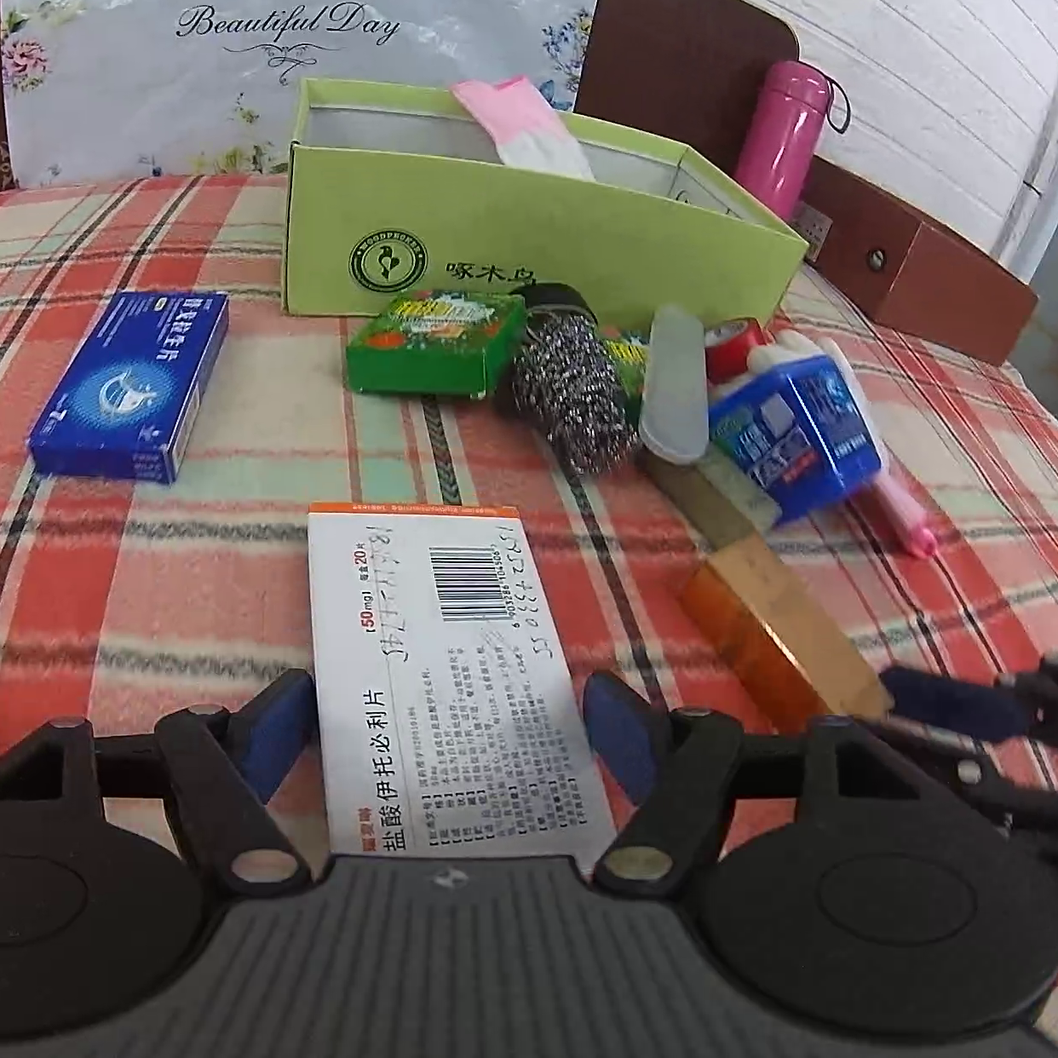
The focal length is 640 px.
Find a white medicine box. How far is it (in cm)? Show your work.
Pixel: (446, 675)
Edge pixels: (319, 699), (570, 675)
Apparent size = √((570 - 319)² + (699 - 675)²) = 252 px
True size ≈ 5.9 cm
Distance = focal length × true size / apparent size = 640 × 5.9 / 252 = 15.0 cm
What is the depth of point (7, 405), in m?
0.22
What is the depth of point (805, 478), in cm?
21.4
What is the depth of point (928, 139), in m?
0.48
